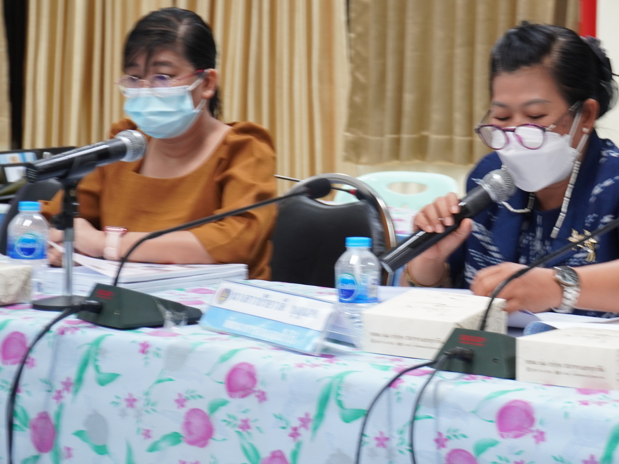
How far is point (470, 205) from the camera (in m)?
2.805
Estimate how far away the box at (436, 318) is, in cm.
261.8
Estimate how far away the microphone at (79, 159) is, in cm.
303.5
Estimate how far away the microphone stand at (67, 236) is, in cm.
305.8
